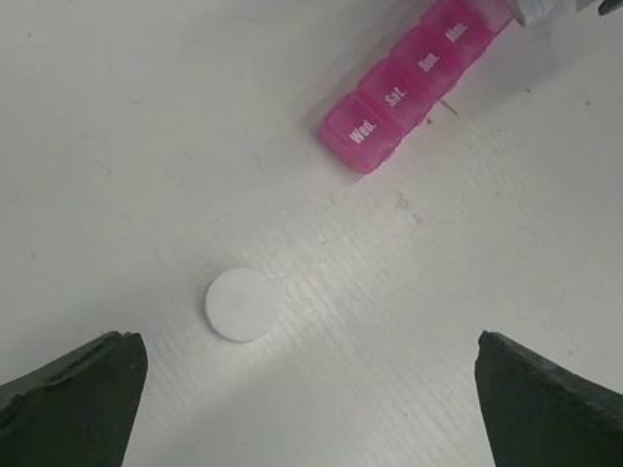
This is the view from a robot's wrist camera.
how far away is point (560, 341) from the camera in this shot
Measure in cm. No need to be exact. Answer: Maybe 34cm.
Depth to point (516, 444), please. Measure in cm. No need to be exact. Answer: Its depth is about 12cm.
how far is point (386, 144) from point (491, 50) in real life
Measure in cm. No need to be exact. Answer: Best guess: 11cm.
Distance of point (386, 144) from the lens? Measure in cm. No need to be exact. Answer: Looks like 32cm.
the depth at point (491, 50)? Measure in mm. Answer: Somewhere near 366mm.
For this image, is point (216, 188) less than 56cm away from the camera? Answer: Yep
